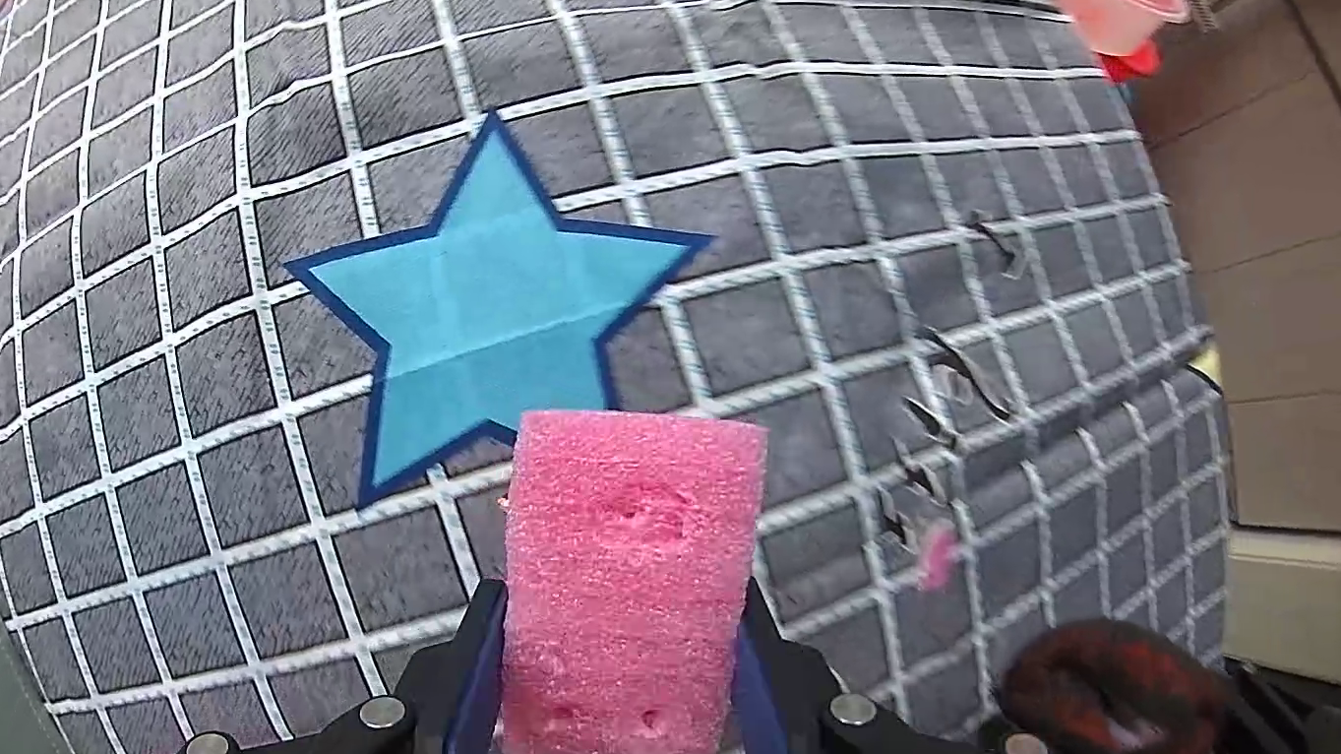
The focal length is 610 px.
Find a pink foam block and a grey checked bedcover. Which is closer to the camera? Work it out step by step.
Pink foam block: at (631, 581), depth ≈ 10.1 cm
Grey checked bedcover: at (139, 266), depth ≈ 16.5 cm
Compare the depths: 10.1 < 16.5
Closer: pink foam block
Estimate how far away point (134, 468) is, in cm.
16.4
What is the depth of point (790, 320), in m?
0.19
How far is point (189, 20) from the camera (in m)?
0.17
